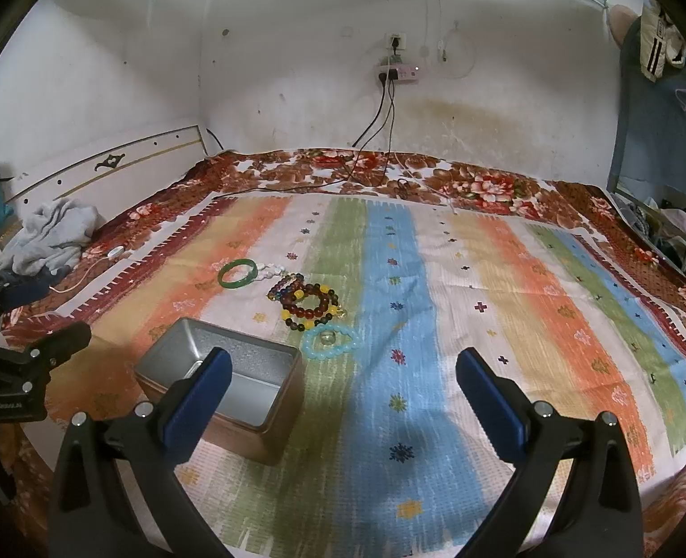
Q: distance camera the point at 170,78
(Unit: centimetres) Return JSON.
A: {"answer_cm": 84.0}
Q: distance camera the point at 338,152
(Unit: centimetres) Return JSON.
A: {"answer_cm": 111.9}
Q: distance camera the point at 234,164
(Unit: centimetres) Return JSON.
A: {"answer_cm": 105.2}
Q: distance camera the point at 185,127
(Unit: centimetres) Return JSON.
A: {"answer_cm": 102.0}
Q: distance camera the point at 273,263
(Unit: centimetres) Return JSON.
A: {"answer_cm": 49.5}
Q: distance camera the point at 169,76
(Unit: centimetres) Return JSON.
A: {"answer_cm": 83.1}
